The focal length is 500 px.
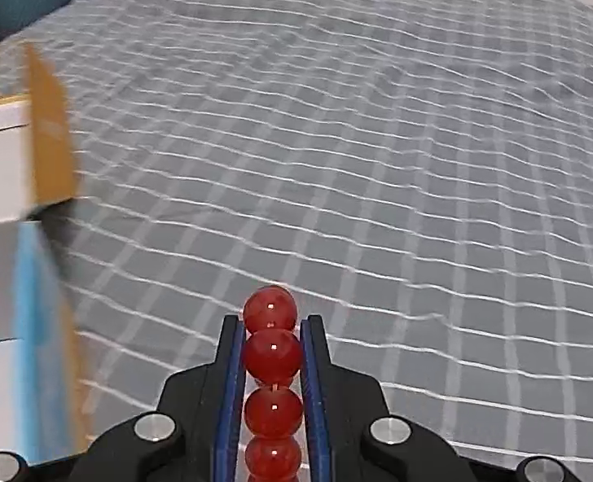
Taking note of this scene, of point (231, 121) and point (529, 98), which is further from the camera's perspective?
point (529, 98)

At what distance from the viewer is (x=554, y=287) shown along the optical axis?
42.9 centimetres

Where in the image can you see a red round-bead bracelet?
(273,405)

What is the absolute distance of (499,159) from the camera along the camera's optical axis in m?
0.60

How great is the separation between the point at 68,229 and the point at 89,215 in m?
0.03

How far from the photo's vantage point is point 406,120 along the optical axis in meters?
0.65

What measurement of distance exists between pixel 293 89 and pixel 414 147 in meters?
0.21

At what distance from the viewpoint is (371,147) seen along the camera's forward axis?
1.960ft

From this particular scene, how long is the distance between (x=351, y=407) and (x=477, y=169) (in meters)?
0.54

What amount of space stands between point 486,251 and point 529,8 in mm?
692

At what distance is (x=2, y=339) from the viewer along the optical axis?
350mm

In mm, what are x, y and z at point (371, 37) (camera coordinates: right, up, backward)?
(135, 359, -831)

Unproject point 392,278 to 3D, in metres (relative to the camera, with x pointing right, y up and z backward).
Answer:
(0.084, -0.033, -0.435)

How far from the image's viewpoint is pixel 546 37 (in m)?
0.81

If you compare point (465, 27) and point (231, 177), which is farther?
point (465, 27)

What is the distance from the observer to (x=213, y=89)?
2.267 feet

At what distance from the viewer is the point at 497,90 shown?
72.7cm

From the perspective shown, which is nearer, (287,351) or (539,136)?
(287,351)
